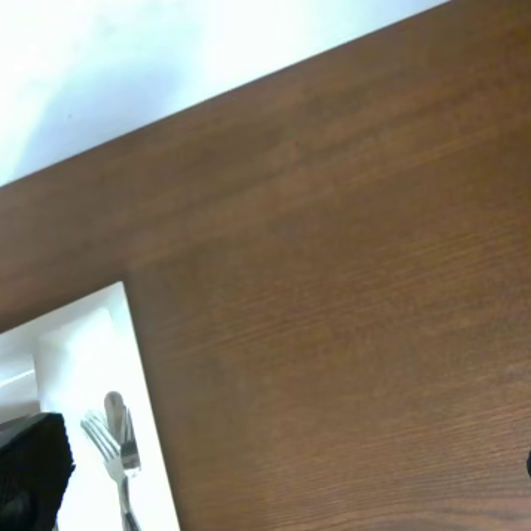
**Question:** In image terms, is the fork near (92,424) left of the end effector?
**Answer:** yes

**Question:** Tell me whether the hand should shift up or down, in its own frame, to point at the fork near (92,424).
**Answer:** down

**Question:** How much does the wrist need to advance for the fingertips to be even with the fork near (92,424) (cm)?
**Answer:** 24.4cm

